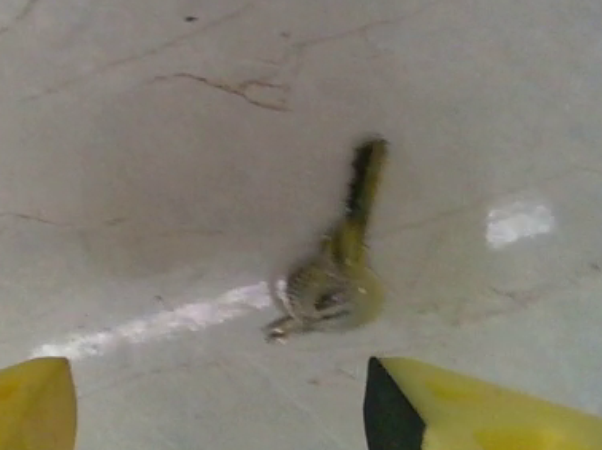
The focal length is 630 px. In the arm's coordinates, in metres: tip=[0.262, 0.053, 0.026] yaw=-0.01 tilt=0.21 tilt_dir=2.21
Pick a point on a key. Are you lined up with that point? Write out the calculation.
Key: at (341, 248)
Where the gripper would land: (232, 328)
Error right in the image ≈ 0.018 m
Error up in the image ≈ 0.017 m
Image right, in the arm's axes = (cos(yaw), sin(yaw)) = (cos(-0.01), sin(-0.01)) = (1.000, -0.010)
Image up, in the arm's axes = (-sin(yaw), cos(yaw)) = (0.010, 1.000)
Move = error right · image right + error up · image up = 0.018 · (1.000, -0.010) + 0.017 · (0.010, 1.000) = (0.018, 0.017) m
Goal = tip + move = (0.262, 0.053) + (0.018, 0.017) = (0.280, 0.070) m
Length of the move = √(0.018² + 0.017²) = 0.025 m
Lined up (within 0.02 m)? 0.025 ≥ 0.02, so no
